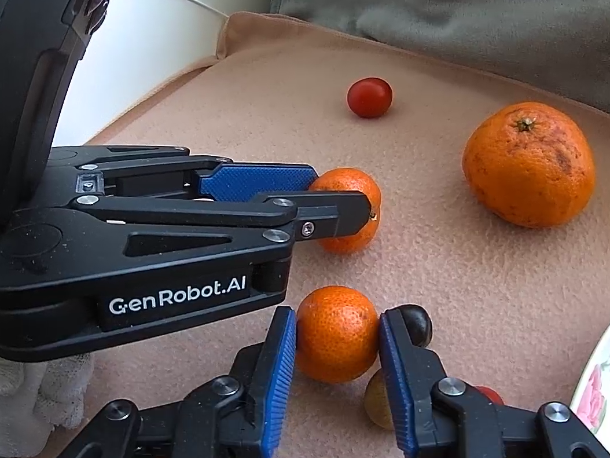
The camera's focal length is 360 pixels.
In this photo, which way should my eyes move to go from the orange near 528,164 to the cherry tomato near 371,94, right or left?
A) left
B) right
A)

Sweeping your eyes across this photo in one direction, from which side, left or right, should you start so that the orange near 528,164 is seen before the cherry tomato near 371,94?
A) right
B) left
A)

